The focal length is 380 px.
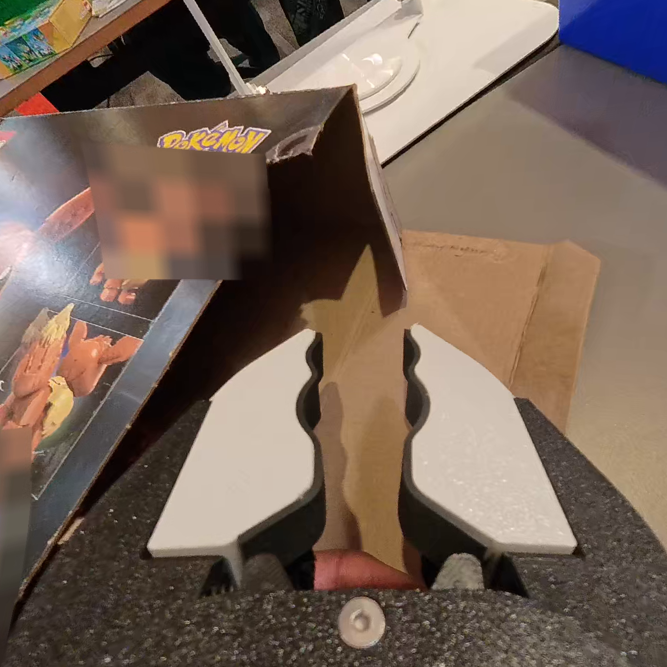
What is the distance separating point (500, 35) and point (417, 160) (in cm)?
10.9

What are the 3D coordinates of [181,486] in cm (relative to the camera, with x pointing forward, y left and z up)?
(7.3, 2.8, -2.9)

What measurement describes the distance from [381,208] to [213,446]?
11.9 cm

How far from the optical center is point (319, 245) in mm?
223

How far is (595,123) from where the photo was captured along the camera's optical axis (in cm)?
19.4

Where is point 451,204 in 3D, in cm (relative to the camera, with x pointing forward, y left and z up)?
(20.6, -6.4, 6.8)

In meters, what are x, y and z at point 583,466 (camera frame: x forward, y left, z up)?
(0.070, -0.050, -0.026)

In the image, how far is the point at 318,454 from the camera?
0.08 meters

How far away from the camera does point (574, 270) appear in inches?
6.31

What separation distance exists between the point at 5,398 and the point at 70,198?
92mm

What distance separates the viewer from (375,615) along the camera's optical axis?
4.8 cm

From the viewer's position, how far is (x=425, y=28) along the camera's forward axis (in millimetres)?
291

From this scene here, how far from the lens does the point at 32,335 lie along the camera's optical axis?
0.472 ft

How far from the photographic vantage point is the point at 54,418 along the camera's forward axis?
0.12m

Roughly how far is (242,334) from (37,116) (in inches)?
6.79

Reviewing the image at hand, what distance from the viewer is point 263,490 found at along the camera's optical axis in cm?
7.1

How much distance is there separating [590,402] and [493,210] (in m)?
0.11

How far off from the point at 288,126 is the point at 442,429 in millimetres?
118
